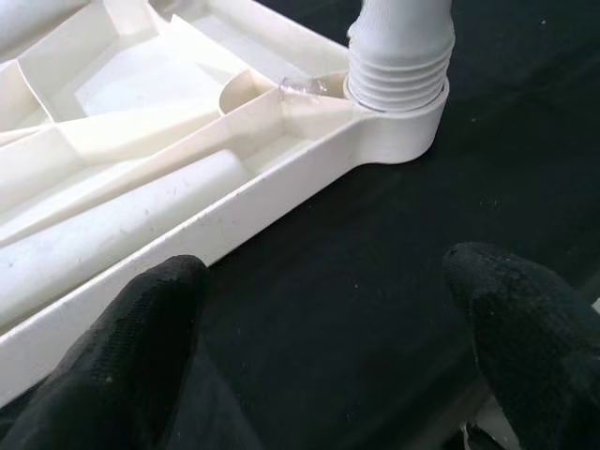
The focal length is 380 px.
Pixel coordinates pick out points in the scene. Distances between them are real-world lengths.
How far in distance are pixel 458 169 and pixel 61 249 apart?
0.209 metres

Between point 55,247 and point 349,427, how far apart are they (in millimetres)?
146

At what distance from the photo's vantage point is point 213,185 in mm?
194

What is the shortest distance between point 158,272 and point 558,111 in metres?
0.265

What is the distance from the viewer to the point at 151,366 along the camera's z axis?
6.8cm

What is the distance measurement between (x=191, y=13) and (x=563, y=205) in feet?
1.093

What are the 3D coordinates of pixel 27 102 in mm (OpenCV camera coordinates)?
(-199, -87, 276)

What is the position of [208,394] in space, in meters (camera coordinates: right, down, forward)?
(-0.039, 0.072, 0.159)

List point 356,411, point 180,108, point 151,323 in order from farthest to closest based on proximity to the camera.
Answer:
point 180,108 > point 356,411 > point 151,323

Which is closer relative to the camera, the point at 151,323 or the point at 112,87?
the point at 151,323

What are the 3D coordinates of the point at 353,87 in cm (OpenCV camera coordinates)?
(2.7, -7.1, 20.2)

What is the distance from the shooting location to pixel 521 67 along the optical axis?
0.272 metres

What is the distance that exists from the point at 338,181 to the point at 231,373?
0.390 ft

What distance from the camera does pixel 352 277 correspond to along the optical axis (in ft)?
0.611

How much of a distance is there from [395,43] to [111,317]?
16.7 centimetres

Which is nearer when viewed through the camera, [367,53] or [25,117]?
[367,53]

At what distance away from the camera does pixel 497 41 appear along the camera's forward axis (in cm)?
29.4

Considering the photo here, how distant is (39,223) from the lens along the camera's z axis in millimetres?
180

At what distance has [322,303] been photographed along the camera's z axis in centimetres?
18.0

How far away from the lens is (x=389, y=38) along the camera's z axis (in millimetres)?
177

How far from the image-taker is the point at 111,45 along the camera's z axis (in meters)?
0.331

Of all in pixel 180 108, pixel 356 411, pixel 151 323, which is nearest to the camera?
pixel 151 323
